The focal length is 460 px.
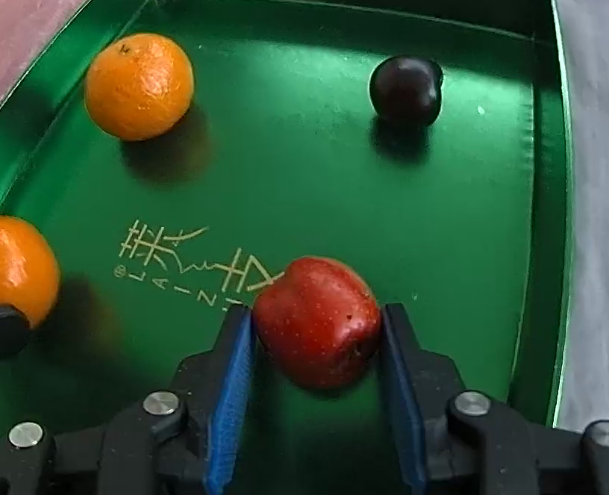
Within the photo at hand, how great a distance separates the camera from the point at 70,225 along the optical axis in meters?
0.16

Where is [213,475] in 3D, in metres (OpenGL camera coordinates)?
(-0.016, -0.040, -0.073)

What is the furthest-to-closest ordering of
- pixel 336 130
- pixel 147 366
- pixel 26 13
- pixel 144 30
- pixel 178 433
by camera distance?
pixel 26 13 > pixel 144 30 > pixel 336 130 > pixel 147 366 > pixel 178 433

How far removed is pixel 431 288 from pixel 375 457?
5.4 centimetres

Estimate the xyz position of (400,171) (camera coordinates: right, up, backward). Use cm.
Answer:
(3.4, 2.7, -15.9)

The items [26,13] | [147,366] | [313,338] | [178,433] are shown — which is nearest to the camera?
[178,433]

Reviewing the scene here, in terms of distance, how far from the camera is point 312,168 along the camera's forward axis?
16.3 centimetres

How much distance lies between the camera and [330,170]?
0.16 meters

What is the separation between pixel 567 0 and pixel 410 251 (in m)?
0.18

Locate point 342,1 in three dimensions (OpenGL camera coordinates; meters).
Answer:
(0.019, 0.119, -0.201)

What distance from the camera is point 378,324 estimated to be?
0.374ft

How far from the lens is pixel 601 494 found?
5.3cm

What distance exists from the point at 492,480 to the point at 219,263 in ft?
0.36

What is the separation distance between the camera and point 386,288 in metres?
0.14

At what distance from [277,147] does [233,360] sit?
9.5cm

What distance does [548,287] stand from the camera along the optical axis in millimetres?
115

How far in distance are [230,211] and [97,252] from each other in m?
0.05

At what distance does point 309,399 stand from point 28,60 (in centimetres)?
22.9

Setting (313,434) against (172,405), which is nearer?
(172,405)

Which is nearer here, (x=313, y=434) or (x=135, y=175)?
(x=313, y=434)

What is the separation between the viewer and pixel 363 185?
0.518ft

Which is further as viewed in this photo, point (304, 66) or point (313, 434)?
point (304, 66)

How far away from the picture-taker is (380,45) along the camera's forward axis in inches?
7.40
